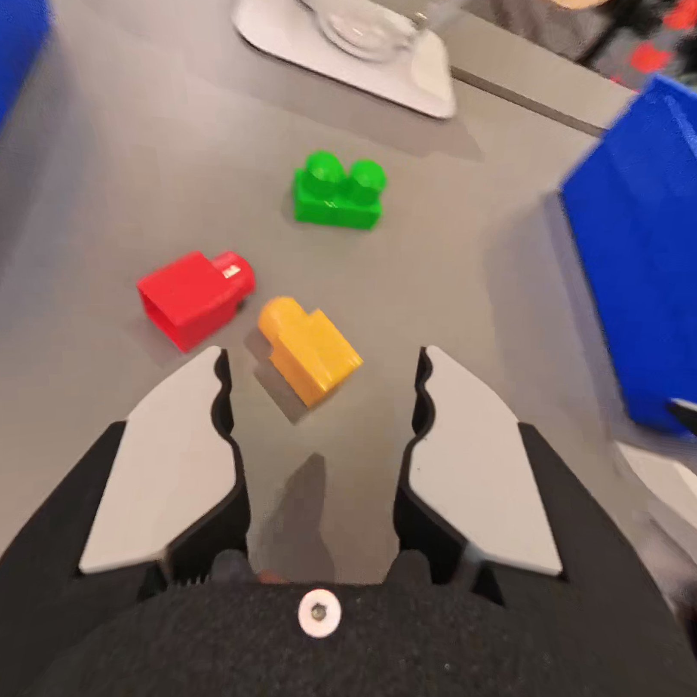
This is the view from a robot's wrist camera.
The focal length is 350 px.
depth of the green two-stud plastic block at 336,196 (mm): 257
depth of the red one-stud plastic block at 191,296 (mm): 172
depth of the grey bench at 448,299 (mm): 281
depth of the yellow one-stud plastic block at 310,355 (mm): 182
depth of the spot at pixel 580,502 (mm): 70
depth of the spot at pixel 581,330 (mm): 322
